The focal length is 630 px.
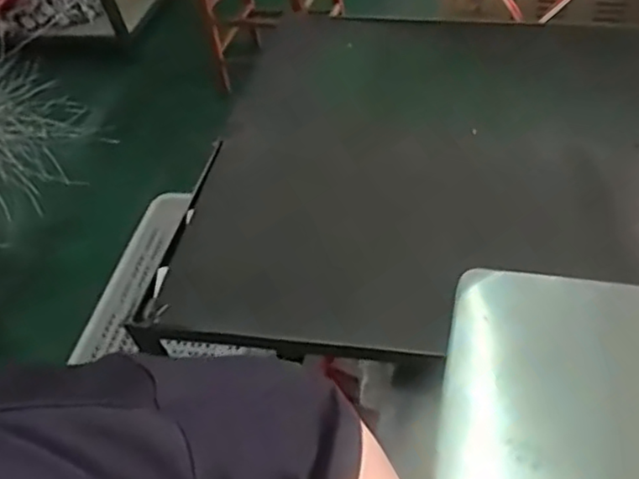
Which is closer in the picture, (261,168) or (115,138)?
(261,168)

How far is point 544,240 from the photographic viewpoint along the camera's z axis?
2.889ft

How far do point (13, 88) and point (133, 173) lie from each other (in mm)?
478

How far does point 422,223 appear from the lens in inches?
35.61

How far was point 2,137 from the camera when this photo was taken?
1.654 m

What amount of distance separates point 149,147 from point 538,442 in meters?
1.783

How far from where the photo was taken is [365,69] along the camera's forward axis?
1.221 m

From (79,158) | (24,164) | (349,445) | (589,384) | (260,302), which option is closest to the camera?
(349,445)

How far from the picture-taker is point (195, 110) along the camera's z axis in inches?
84.10

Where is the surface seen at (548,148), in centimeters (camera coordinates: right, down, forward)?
(34.9, -13.6, 91.6)

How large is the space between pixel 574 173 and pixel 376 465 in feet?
2.271

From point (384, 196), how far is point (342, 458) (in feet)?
2.010

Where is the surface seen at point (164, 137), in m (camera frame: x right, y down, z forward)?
(-0.508, -0.343, 2.150)

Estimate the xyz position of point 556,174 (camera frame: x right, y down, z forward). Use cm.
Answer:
(35.4, -9.6, 90.3)

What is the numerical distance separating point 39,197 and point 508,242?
133.1 cm

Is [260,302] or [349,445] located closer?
[349,445]

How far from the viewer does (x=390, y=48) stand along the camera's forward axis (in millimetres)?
1197

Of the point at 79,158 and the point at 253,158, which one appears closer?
the point at 253,158

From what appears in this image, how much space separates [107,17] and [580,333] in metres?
2.225

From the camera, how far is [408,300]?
35.71 inches

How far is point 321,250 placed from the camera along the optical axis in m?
0.890

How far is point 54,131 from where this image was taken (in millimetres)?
1745

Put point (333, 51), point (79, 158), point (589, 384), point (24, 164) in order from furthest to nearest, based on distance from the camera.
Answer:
point (79, 158)
point (24, 164)
point (333, 51)
point (589, 384)
